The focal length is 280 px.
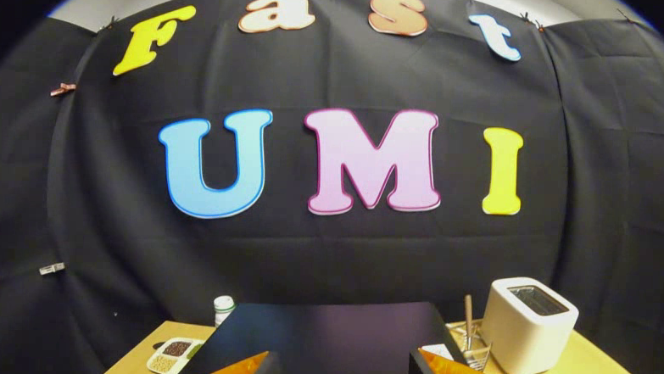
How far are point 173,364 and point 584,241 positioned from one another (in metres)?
1.314

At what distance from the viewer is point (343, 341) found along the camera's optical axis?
0.272m

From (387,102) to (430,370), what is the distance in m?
0.749

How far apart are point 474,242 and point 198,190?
80.8 cm

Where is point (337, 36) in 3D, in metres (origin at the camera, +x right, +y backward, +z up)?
(0.007, -0.736, 0.537)

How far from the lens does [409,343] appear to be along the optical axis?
0.256m

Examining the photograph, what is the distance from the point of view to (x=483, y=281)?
0.734m

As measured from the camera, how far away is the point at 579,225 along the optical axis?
0.711m

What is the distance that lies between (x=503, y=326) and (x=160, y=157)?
0.973 meters

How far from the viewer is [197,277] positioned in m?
0.685

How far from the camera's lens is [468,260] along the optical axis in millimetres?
734

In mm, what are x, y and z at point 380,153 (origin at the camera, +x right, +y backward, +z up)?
(126, -728, 106)

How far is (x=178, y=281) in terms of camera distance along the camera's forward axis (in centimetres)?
67.9

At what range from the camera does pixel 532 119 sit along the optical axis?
2.517 ft

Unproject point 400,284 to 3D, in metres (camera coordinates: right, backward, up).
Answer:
(0.194, -0.718, -0.310)

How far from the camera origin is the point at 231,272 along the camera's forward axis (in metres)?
0.694

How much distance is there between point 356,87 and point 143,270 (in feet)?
2.807

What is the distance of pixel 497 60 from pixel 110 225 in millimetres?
1415
